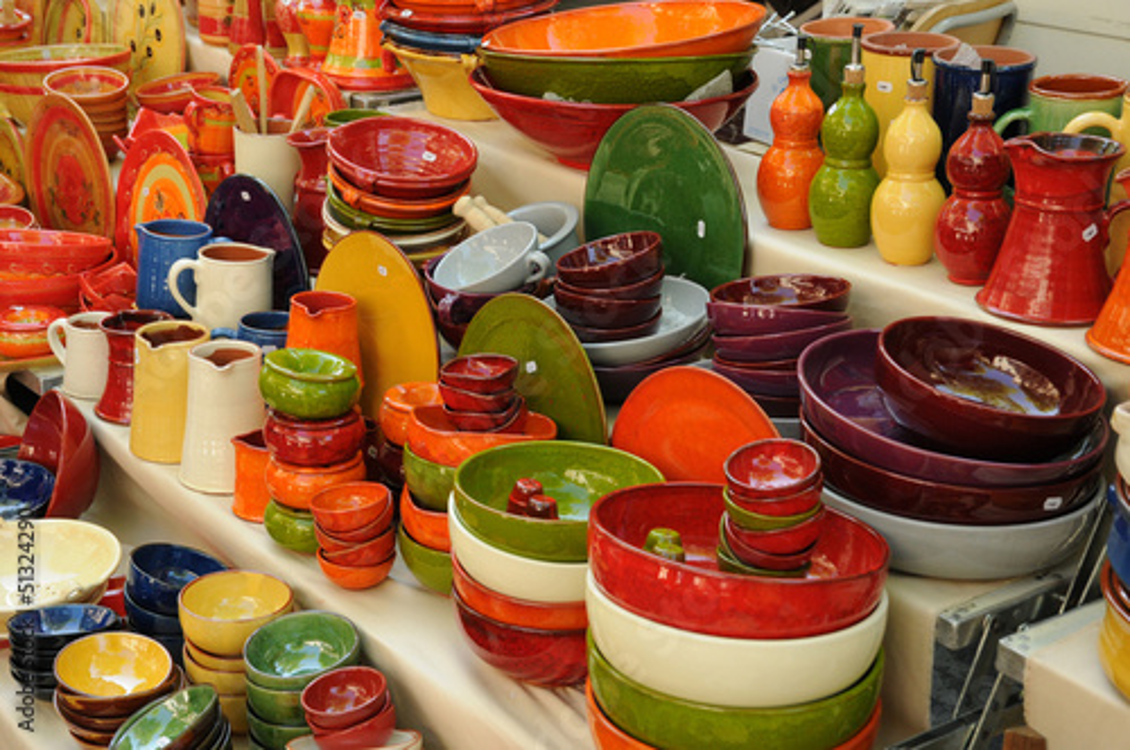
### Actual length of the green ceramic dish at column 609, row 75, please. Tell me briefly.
The maximum extent of the green ceramic dish at column 609, row 75 is roughly 1.1ft.

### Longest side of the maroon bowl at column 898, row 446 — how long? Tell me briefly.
Tip to tip, the maroon bowl at column 898, row 446 measures about 1.0ft.

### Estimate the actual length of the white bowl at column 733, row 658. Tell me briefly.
Tip to tip, the white bowl at column 733, row 658 measures about 0.8ft.

